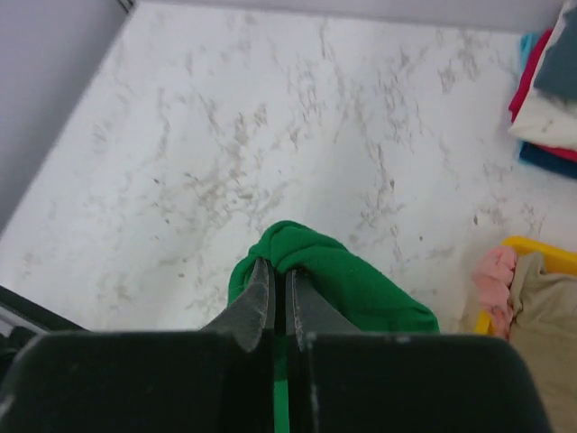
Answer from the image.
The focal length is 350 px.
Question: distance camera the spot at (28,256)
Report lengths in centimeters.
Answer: ~66.5 centimeters

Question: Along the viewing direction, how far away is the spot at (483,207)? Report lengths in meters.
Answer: ~0.502 meters

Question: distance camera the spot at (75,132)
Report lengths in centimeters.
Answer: ~74.6 centimeters

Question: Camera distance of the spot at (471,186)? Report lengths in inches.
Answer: ~20.3 inches

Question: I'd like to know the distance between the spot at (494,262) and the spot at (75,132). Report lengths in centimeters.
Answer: ~80.6 centimeters

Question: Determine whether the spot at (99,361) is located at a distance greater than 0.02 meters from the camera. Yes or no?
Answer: yes

